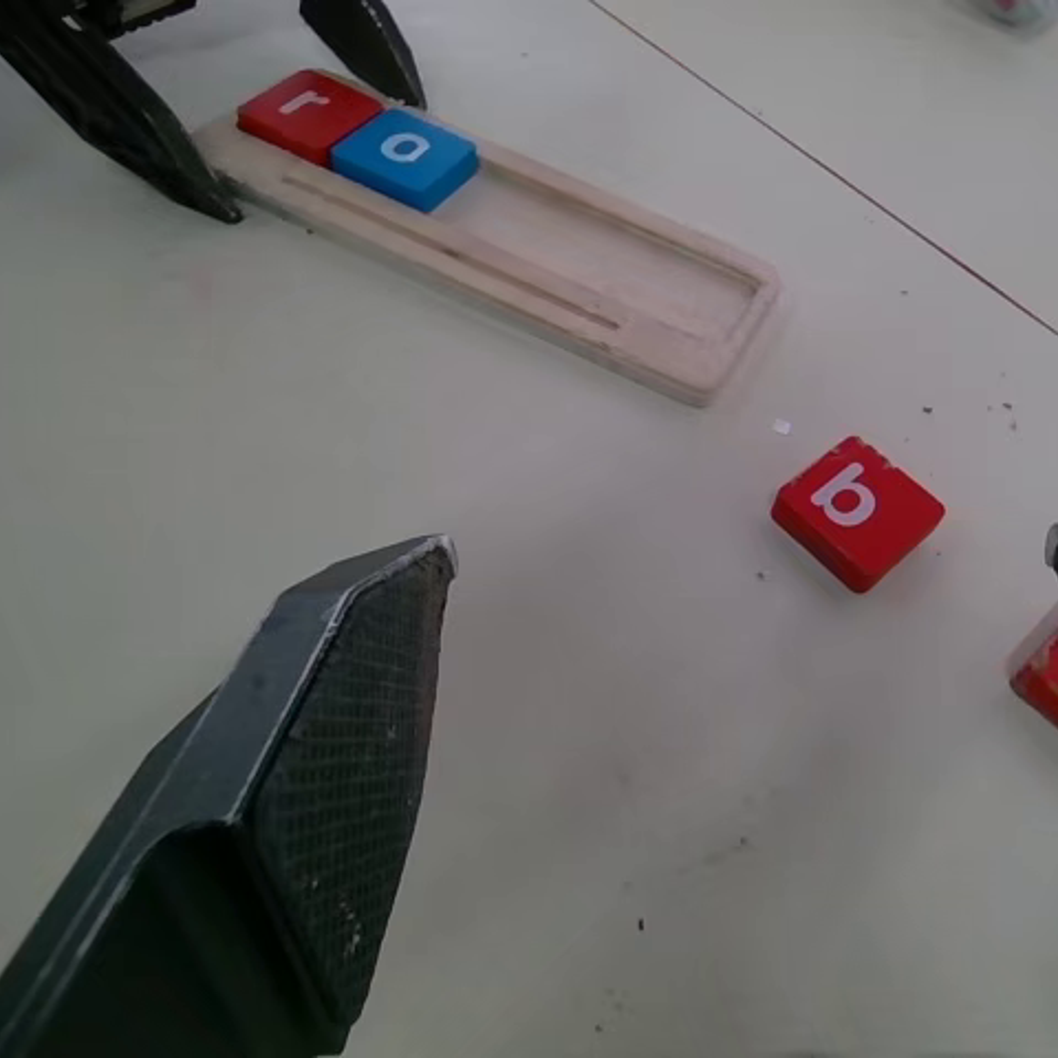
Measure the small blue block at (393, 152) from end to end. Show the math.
Real span ≈ 3.4 cm
Opposite edges: (353, 134), (464, 184)
Apparent span = √((464 − 353)² + (184 − 134)²) = 122 px
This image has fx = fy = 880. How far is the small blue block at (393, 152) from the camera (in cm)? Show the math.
Depth = focal length × real span / apparent span = 880 × 3.4 / 122 = 24.5 cm
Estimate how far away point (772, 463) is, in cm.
22.0
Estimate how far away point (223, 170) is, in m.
0.24
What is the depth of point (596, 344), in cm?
22.8
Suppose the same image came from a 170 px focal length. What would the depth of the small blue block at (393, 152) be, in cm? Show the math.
Depth = focal length × real span / apparent span = 170 × 3.4 / 122 = 4.7 cm
